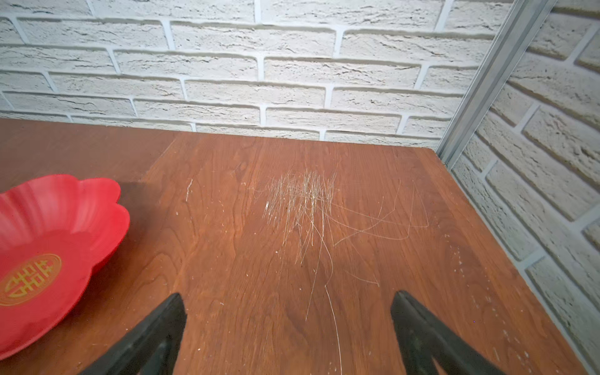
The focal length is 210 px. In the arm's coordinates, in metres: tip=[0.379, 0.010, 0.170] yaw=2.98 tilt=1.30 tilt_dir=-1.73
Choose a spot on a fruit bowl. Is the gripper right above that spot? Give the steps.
Fruit bowl: pixel (63, 219)
Spot straight below the gripper: (289, 371)
Gap right in the image ≈ -0.332 m
Gap up in the image ≈ 0.164 m
Image right, in the arm's axes = (cos(yaw), sin(yaw)) = (cos(2.98), sin(2.98)) = (-0.987, 0.161)
Image up, in the arm's axes = (-sin(yaw), cos(yaw)) = (-0.161, -0.987)
Move = gap right * image right + gap up * image up = -0.332 * (-0.987, 0.161) + 0.164 * (-0.161, -0.987) = (0.301, -0.215) m
New position = tip + move = (0.379, 0.010) + (0.301, -0.215) = (0.680, -0.205) m
Distance to move = sqrt(0.301^2 + (-0.215)^2) = 0.370 m
Lined up (within 0.02 m)? 0.370 >= 0.02, so no
